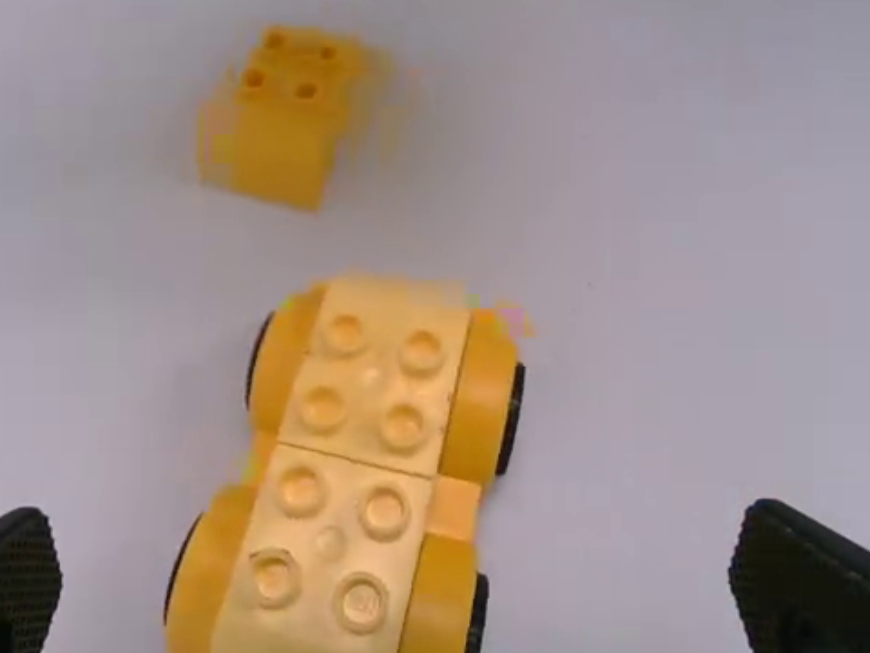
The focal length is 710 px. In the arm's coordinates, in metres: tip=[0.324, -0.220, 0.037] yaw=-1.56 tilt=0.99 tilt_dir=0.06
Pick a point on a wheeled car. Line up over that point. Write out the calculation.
Wheeled car: at (341, 468)
Going straight down, the gripper lands at: (414, 579)
Offset right in the image ≈ -0.014 m
Offset up in the image ≈ 0.020 m
Image right, in the arm's axes = (cos(yaw), sin(yaw)) = (cos(-1.56), sin(-1.56)) = (0.011, -1.000)
Image up, in the arm's axes = (-sin(yaw), cos(yaw)) = (1.000, 0.011)
Move = offset right · image right + offset up · image up = -0.014 · (0.011, -1.000) + 0.020 · (1.000, 0.011) = (0.020, 0.014) m
Target = tip + move = (0.324, -0.220) + (0.020, 0.014) = (0.344, -0.206) m
Length of the move = √(0.020² + 0.014²) = 0.024 m
Lined up already (within 0.02 m)? 0.024 ≥ 0.02, so no
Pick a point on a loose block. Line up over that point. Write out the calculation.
Loose block: at (280, 118)
Going straight down, the gripper lands at: (414, 579)
Offset right in the image ≈ -0.037 m
Offset up in the image ≈ 0.123 m
Image right, in the arm's axes = (cos(yaw), sin(yaw)) = (cos(-1.56), sin(-1.56)) = (0.011, -1.000)
Image up, in the arm's axes = (-sin(yaw), cos(yaw)) = (1.000, 0.011)
Move = offset right · image right + offset up · image up = -0.037 · (0.011, -1.000) + 0.123 · (1.000, 0.011) = (0.123, 0.038) m
Target = tip + move = (0.324, -0.220) + (0.123, 0.038) = (0.447, -0.182) m
Length of the move = √(0.123² + 0.038²) = 0.129 m
Lined up already (within 0.02 m)? 0.129 ≥ 0.02, so no
